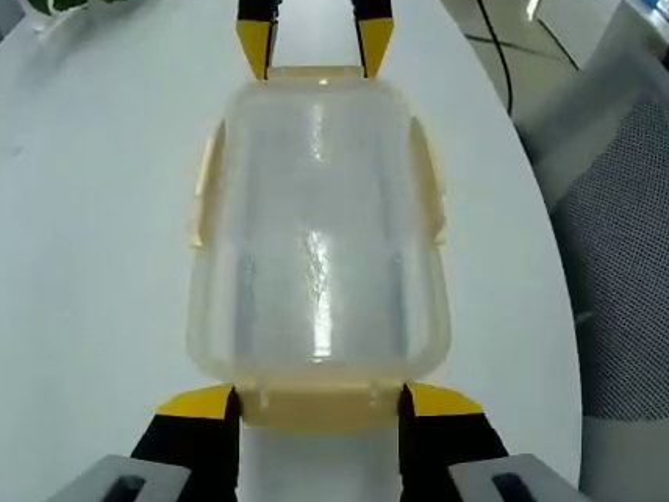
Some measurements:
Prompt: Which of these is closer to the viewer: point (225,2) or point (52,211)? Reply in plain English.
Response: For point (225,2) versus point (52,211), closer to the camera is point (52,211).

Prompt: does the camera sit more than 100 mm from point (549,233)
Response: yes

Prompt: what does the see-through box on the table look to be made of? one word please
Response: plastic

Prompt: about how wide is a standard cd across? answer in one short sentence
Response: a standard cd is about 12 centimetres across.

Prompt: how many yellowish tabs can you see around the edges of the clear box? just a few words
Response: four of them

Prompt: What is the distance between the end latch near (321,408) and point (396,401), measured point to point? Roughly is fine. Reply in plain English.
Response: The direct distance between the end latch near (321,408) and point (396,401) works out to 27 mm.

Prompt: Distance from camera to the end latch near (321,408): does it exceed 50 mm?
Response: yes

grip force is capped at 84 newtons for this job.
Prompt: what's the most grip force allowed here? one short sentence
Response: the grip force can go up to 84 newtons.

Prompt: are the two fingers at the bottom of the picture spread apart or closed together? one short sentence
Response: they're spread apart.

